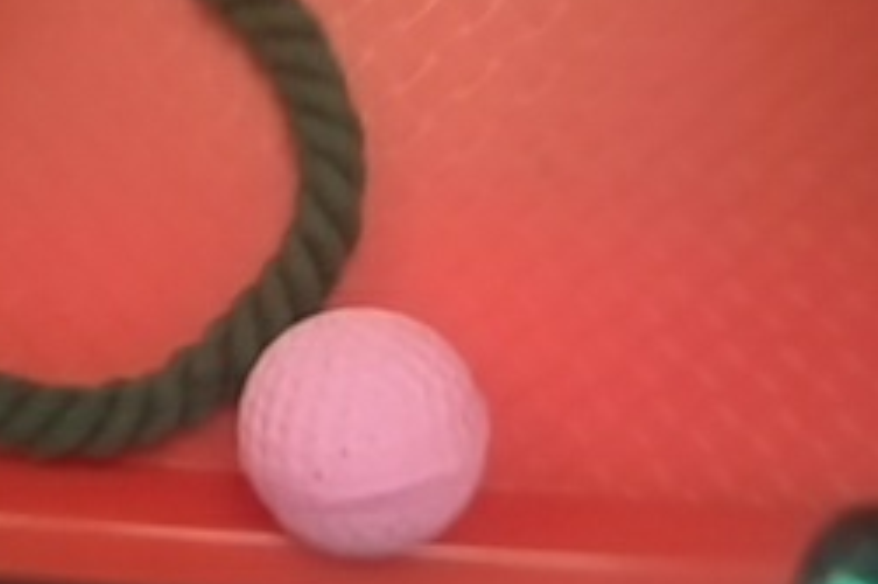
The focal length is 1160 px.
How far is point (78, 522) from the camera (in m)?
0.197
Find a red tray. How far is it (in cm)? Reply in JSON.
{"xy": [795, 201], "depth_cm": 21.5}
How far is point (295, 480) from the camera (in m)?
0.182
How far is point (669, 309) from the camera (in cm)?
21.3
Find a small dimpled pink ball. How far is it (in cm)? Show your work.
Pixel: (358, 410)
Edge pixels: (239, 433), (487, 433)
Size in pixels = 487 - 239 = 248 px
Real size ≈ 4.0 cm
Distance = focal length · real size / size in pixels = 1160 · 4.0 / 248 = 18.7 cm
